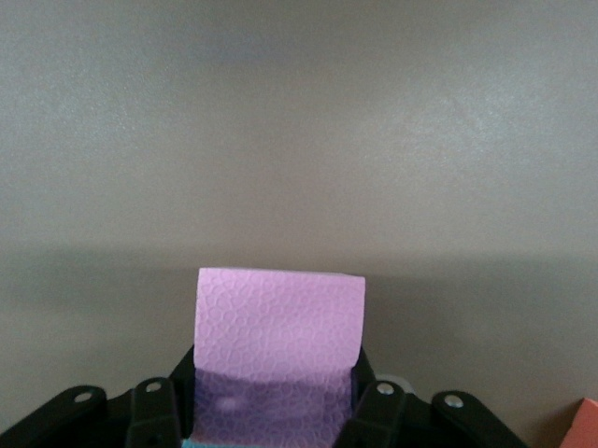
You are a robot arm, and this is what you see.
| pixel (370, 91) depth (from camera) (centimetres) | 18.4 |
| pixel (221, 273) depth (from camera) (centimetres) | 12.9 |
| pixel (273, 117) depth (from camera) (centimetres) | 18.5 |
